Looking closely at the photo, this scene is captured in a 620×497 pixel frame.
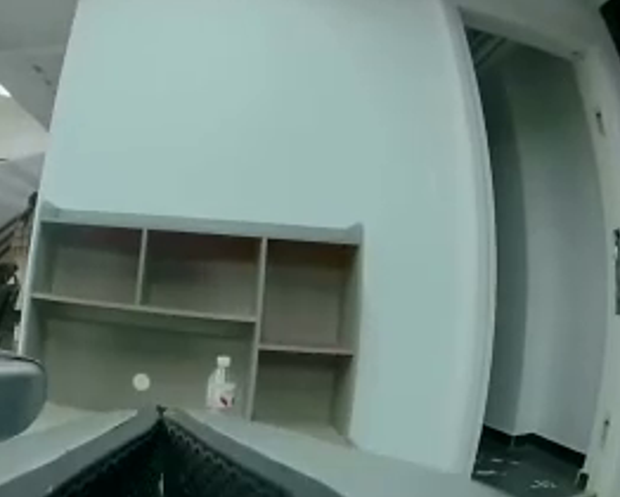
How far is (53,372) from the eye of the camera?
82.2 cm

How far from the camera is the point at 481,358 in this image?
1171mm

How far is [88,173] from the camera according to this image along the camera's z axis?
3.075ft

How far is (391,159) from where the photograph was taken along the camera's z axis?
1187mm

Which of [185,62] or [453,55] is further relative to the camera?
[453,55]

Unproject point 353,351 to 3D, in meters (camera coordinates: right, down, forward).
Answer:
(0.117, 0.257, 0.935)

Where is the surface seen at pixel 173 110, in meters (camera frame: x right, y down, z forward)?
(-0.407, -0.447, 1.032)

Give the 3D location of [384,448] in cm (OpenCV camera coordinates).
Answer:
(25.4, 59.2, 106.7)

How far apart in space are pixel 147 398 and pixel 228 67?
1075 millimetres

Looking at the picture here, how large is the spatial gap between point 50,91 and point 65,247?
2.399 m

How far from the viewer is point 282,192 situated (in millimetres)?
1080

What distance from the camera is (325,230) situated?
0.965 metres

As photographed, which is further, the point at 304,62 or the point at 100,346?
the point at 304,62

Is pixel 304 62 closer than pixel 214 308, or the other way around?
pixel 214 308

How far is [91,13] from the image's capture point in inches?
39.89

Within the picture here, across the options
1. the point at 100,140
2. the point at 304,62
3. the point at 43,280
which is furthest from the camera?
the point at 304,62

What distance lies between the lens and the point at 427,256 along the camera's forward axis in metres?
1.172

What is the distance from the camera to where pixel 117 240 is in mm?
918

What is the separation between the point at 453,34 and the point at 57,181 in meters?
1.540

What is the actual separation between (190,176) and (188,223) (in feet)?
0.700

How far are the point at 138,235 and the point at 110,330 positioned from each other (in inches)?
11.45

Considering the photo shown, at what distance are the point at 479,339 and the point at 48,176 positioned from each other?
1469 millimetres

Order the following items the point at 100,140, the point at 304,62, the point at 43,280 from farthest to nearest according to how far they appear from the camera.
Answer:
the point at 304,62 → the point at 100,140 → the point at 43,280
